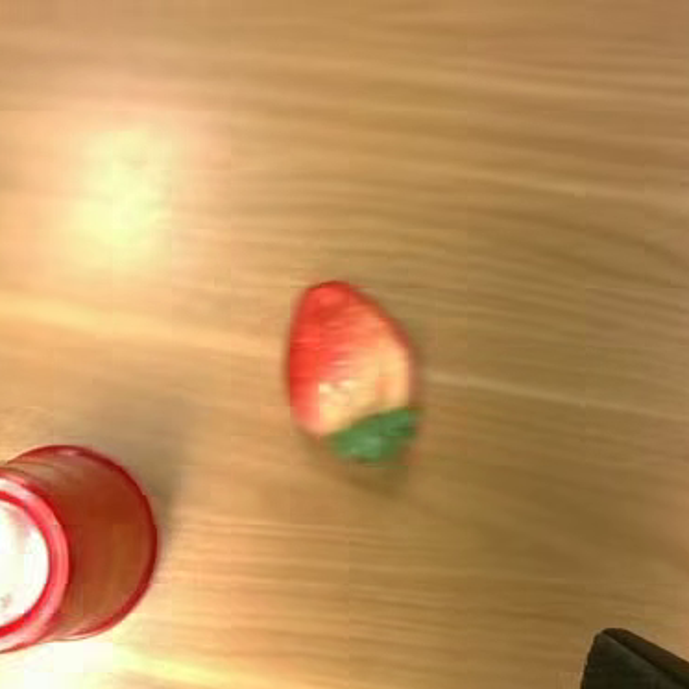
Question: Depth reading at the strawberry at x=351, y=372, in centimetres?
Answer: 30.9

Question: Please work out how wide the strawberry at x=351, y=372 is. Give it in centimetres.
Answer: 5.9

